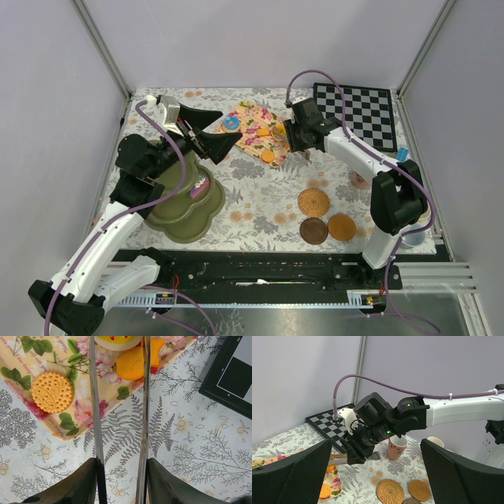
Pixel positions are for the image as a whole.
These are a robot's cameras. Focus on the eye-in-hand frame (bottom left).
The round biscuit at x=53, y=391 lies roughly 136 mm from the fingertips.
